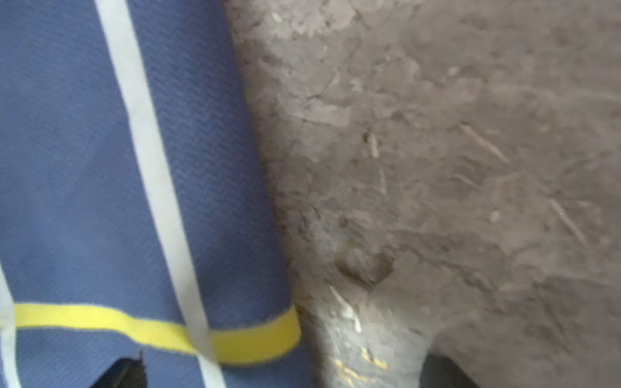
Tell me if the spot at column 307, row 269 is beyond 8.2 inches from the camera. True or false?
false
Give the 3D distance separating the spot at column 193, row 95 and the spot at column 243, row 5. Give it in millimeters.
27
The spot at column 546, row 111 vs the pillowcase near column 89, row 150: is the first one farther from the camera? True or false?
false
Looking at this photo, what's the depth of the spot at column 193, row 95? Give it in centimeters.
8.8
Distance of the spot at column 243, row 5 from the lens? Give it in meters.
0.096
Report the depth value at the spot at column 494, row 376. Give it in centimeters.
9.8
